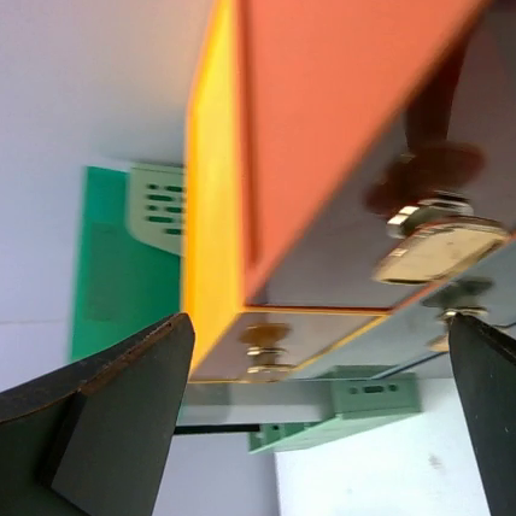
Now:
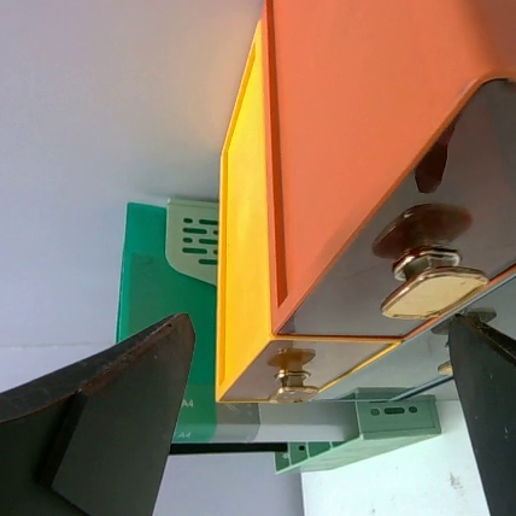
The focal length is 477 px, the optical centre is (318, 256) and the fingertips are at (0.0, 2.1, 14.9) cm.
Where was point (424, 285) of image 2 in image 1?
[426, 242]
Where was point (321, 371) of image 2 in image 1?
[297, 348]
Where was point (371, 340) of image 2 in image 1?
[356, 312]
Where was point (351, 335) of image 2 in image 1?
[333, 307]
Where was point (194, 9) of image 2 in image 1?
out of view
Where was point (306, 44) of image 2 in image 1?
out of view
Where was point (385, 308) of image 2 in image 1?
[377, 271]
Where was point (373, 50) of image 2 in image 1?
out of view
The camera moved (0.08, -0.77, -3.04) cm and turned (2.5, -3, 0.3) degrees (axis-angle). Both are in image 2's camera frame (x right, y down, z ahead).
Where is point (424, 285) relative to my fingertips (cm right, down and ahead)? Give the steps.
Same point in image 1: (426, 242)
Lens distortion: small
Without the rotation = (426, 242) rotated by (-2.5, 3, -0.3) degrees = (453, 262)
Disparity in x = 453 − 424 = 29 px
Pixels from centre = 453 − 318 = 135 px
Depth = (focal length × move right − pixels from centre × move ahead) / disparity = (477 × 0.08 − 135 × (-3.04)) / 29 = (38.16 − (-410.4)) / 29 = 448.56 / 29 = 15.5 cm
Right of the camera = (x − centre x) × depth / focal length = (424 − 318) × 15.5 / 477 = 3.4 cm
Down from the camera = (y − centre y) × depth / focal length = (285 − 256) × 15.5 / 477 = 0.9 cm
From the fingertips = (right, down, depth) − fingertips = (3.4, 0.9, 15.5) − (0.0, 2.1, 14.9) = (3.4, -1.2, 0.6) cm
If I closed now, would that point be between the fingertips? maybe
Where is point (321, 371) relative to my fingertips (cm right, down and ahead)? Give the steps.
Same point in image 1: (297, 348)
Lens distortion: small
Without the rotation = (297, 348) rotated by (-2.5, 3, -0.3) degrees = (322, 370)
Disparity in x = 322 − 321 = 1 px, too small to triangulate
Estimated depth ≈ 29.5 cm
Right of the camera = (x − centre x) × depth / focal length = (321 − 318) × 29.5 / 477 = 0.2 cm
Down from the camera = (y − centre y) × depth / focal length = (371 − 256) × 29.5 / 477 = 7.1 cm
From the fingertips = (right, down, depth) − fingertips = (0.2, 7.1, 29.5) − (0.0, 2.1, 14.9) = (0.2, 5.0, 14.6) cm
If I closed now, would that point be between the fingertips? no
